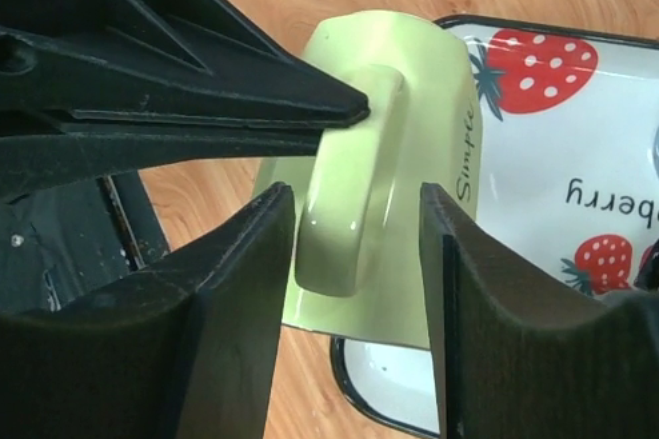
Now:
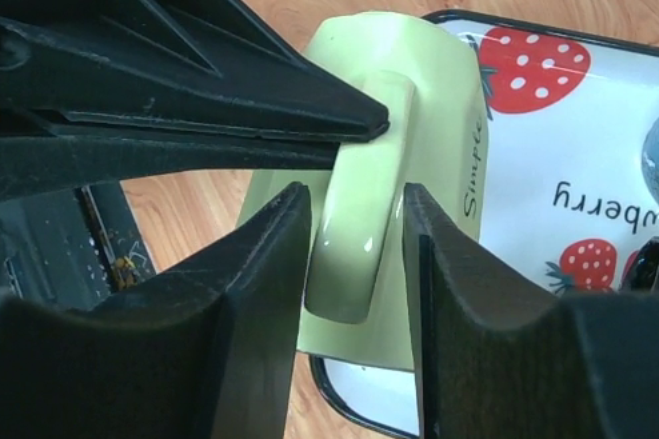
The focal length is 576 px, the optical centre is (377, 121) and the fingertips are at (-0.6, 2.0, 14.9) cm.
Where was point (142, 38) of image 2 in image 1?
[141, 43]
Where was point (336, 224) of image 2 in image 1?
[321, 205]
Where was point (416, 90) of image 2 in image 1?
[405, 81]
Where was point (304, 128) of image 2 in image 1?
[287, 117]
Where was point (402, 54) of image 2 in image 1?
[391, 47]
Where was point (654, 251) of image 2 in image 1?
out of view
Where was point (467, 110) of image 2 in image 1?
[457, 98]
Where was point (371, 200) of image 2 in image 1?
[353, 181]
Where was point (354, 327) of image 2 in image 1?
[344, 301]
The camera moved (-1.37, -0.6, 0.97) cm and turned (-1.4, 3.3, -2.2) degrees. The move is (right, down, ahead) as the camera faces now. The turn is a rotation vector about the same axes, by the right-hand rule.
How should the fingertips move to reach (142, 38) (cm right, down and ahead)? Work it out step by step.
Same point in image 1: (141, 43)
Lens distortion: small
Corrected for the turn = (141, 43) rotated by (1.4, -3.3, 2.2) degrees = (104, 16)
Shift in x = 104 - 142 = -38 px
Pixels from centre = 104 - 377 = -273 px
Depth = (focal length * move right - pixels from centre * move ahead) / shift = (576 * (-1.37) - (-273) * 0.97) / (-38) = (-789.12 - (-264.81)) / (-38) = -524.31 / (-38) = 13.8 cm
Right of the camera = (x - centre x) * depth / focal length = (142 - 377) * 13.8 / 576 = -5.6 cm
Down from the camera = (y - centre y) * depth / focal length = (38 - 121) * 13.8 / 576 = -2.0 cm
From the fingertips = (right, down, depth) - fingertips = (-5.6, -2.0, 13.8) - (-0.6, 2.0, 14.9) = (-5.0, -4.0, -1.1) cm
Would closing now pinch that exact spot? no
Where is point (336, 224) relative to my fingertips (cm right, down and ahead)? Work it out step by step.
Same point in image 1: (321, 205)
Lens distortion: small
Corrected for the turn = (321, 205) rotated by (1.4, -3.3, 2.2) degrees = (285, 188)
Shift in x = 285 - 336 = -51 px
Pixels from centre = 285 - 377 = -92 px
Depth = (focal length * move right - pixels from centre * move ahead) / shift = (576 * (-1.37) - (-92) * 0.97) / (-51) = (-789.12 - (-89.24)) / (-51) = -699.88 / (-51) = 13.7 cm
Right of the camera = (x - centre x) * depth / focal length = (336 - 377) * 13.7 / 576 = -1.0 cm
Down from the camera = (y - centre y) * depth / focal length = (224 - 121) * 13.7 / 576 = 2.4 cm
From the fingertips = (right, down, depth) - fingertips = (-1.0, 2.4, 13.7) - (-0.6, 2.0, 14.9) = (-0.4, 0.4, -1.2) cm
Would closing now pinch that exact spot? yes
